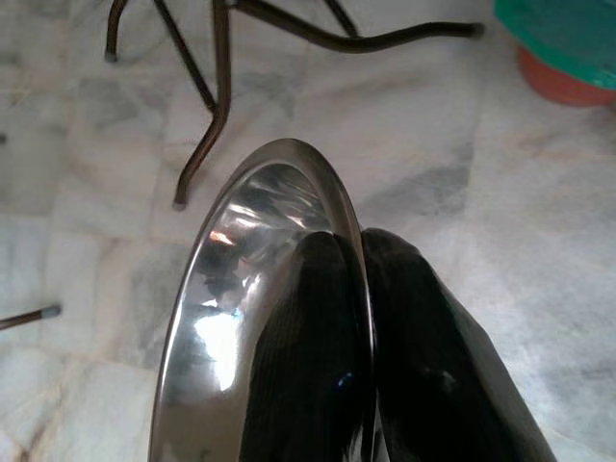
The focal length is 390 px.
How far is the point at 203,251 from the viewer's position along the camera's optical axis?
0.206m

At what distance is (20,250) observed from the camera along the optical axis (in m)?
0.906

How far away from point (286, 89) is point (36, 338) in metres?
0.774

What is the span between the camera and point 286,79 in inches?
29.93

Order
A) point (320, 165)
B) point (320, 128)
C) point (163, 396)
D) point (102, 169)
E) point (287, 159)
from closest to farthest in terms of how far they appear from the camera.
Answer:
point (320, 165) → point (287, 159) → point (163, 396) → point (320, 128) → point (102, 169)

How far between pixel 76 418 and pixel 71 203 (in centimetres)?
46.2

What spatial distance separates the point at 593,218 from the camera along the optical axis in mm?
563

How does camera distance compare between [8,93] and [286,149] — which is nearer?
[286,149]

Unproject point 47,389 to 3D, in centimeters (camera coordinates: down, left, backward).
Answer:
(35.1, 56.3, -83.7)

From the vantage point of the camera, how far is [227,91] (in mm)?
564

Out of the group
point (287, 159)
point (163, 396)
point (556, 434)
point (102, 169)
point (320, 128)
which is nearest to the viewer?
point (287, 159)

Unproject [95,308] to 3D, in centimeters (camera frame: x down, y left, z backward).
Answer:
(17.3, 45.2, -82.4)

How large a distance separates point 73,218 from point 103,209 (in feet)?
0.277

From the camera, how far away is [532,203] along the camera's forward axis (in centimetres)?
59.0

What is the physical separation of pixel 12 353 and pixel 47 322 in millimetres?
121

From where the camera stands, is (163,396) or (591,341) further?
(591,341)

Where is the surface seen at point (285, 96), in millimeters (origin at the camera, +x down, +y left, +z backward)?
(-256, 43, -755)

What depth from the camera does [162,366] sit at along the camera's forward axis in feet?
0.680

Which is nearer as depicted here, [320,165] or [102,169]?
[320,165]

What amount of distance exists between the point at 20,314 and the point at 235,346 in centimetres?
92.5

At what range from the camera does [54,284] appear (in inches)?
34.04

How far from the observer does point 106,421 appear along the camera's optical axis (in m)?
0.786

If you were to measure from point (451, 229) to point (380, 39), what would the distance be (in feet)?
1.023
